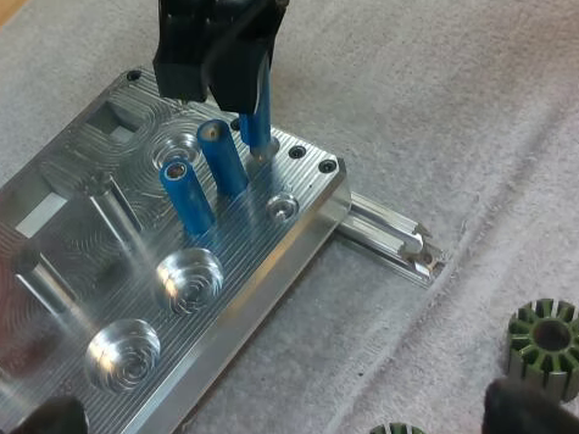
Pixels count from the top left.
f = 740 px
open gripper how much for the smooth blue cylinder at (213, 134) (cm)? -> My estimate is 1.7 cm.
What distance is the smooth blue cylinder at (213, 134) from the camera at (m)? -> It's roughly 0.396 m from the lens.
